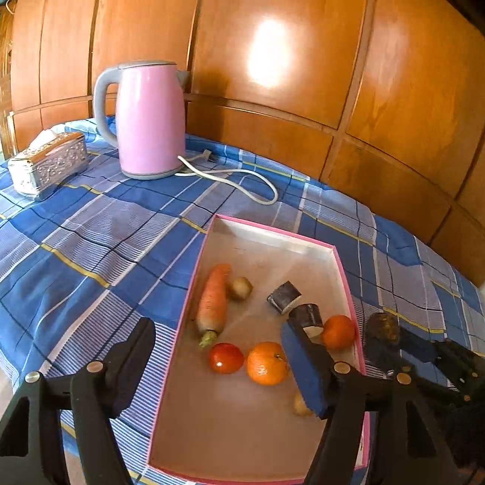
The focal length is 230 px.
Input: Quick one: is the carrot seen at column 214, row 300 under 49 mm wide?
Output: yes
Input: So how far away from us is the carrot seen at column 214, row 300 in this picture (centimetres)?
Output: ~21.3 cm
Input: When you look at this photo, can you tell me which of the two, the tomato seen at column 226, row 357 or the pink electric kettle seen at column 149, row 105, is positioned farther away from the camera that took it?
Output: the pink electric kettle
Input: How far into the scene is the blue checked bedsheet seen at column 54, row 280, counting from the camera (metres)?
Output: ~0.230 m
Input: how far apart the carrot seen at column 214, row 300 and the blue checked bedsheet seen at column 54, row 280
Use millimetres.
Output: ~198 mm
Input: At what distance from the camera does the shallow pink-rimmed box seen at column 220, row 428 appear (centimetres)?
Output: ~15.4 cm
